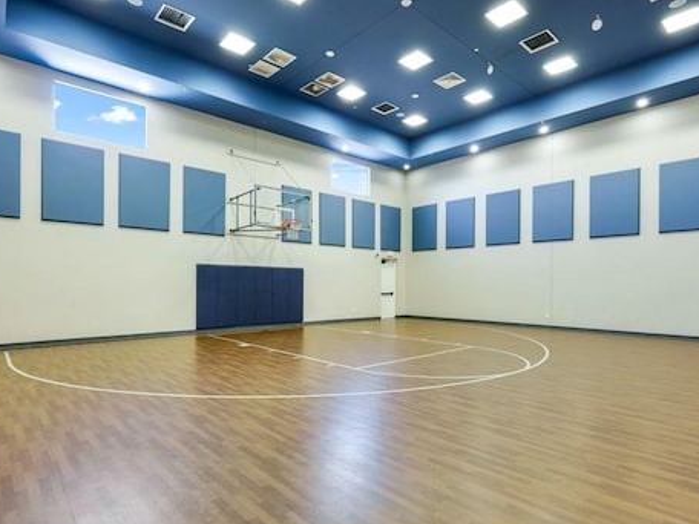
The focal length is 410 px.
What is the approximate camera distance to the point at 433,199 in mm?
14963

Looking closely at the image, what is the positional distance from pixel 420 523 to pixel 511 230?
1164 centimetres

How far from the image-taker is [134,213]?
31.0 ft

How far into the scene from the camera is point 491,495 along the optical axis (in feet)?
8.18

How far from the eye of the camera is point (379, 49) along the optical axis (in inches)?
354

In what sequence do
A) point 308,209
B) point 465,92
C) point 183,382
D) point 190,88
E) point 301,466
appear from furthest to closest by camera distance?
point 308,209
point 465,92
point 190,88
point 183,382
point 301,466

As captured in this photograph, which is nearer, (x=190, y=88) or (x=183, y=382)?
(x=183, y=382)

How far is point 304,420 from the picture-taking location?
12.7ft

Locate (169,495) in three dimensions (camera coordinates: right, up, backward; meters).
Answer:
(-1.10, -1.43, -2.46)

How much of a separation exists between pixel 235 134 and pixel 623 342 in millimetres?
10767

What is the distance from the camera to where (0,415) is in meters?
3.93

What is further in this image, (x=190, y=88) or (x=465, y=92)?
(x=465, y=92)

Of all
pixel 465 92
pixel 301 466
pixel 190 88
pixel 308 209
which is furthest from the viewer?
pixel 308 209

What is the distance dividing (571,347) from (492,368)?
3.25 meters

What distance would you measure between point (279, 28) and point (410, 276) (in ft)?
32.0

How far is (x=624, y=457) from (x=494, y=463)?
102cm

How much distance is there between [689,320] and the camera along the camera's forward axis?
9.41 metres

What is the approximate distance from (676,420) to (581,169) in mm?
9028

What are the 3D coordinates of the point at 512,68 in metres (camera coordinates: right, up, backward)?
(3.75, 4.44, -9.71)

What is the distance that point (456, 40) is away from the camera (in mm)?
8675

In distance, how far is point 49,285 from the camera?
8.27 meters

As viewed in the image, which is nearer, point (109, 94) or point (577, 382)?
point (577, 382)

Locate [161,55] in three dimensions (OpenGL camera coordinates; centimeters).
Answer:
(-399, 436, -889)
